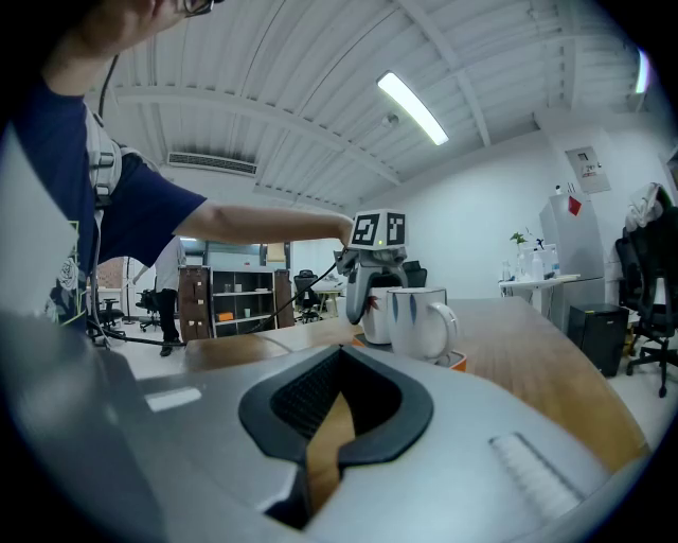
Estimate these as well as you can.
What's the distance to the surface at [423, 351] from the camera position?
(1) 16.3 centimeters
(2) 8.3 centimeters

(1)

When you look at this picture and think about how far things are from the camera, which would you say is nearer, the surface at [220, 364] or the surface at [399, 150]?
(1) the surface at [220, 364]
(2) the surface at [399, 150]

(1)

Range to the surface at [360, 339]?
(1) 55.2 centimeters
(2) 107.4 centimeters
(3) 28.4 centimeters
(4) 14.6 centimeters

(3)

